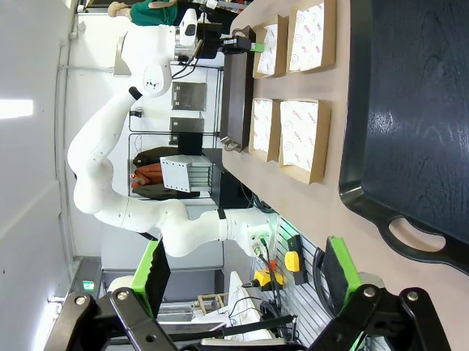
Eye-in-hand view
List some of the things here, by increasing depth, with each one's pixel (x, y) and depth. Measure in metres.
- cardboard box: [316, 171], 0.496 m
- cardboard box: [282, 23], 0.615 m
- cardboard box: [273, 152], 0.674 m
- yellow emergency stop button: [292, 260], 0.840 m
- yellow emergency stop button: [263, 276], 0.944 m
- dark brown tray: [237, 94], 0.968 m
- green exit sign: [87, 285], 3.929 m
- orange jacket: [151, 174], 4.012 m

